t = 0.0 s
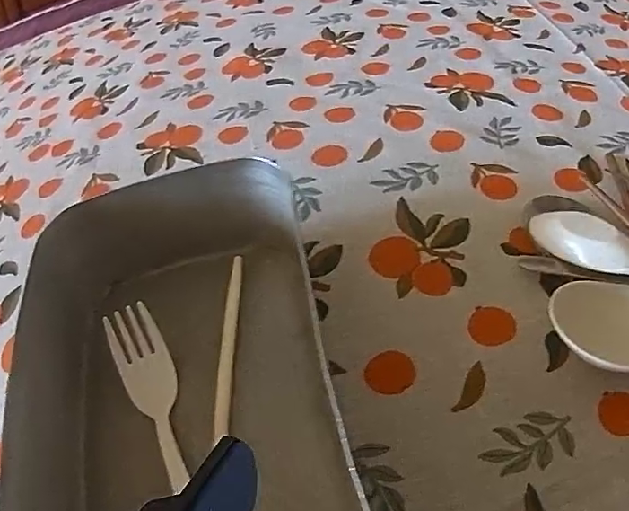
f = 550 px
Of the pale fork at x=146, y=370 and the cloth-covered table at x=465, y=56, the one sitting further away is the cloth-covered table.
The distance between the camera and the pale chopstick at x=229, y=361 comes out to 23 centimetres.
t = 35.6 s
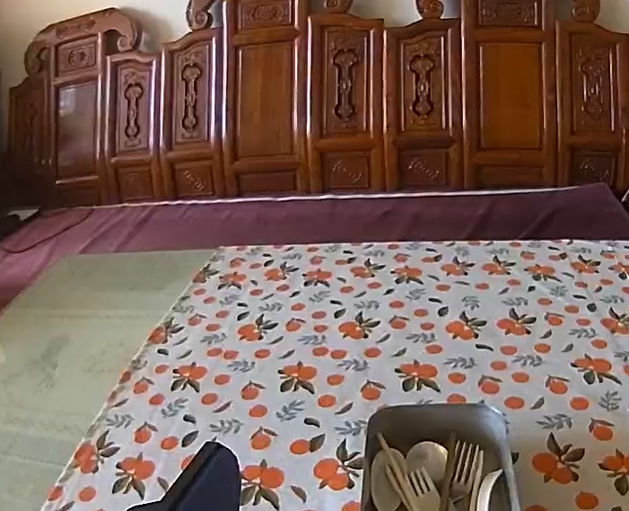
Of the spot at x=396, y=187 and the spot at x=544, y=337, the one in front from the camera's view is the spot at x=544, y=337.
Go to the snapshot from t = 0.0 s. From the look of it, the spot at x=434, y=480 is 19 centimetres from the camera.
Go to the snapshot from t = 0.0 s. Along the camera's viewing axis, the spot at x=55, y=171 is 38 centimetres out.
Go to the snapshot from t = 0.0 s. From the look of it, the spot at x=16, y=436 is 17 centimetres from the camera.
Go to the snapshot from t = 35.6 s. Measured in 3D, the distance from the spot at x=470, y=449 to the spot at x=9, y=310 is 84 centimetres.
